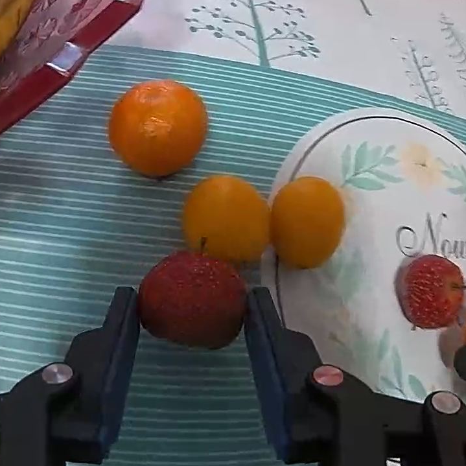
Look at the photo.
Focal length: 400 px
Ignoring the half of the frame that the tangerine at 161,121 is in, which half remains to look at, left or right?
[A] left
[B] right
B
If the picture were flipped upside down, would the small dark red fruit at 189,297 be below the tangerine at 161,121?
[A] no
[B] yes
A
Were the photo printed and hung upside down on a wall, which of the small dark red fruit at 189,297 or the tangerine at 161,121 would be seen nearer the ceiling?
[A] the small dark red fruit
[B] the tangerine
A
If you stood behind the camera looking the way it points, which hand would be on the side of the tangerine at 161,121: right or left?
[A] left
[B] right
A
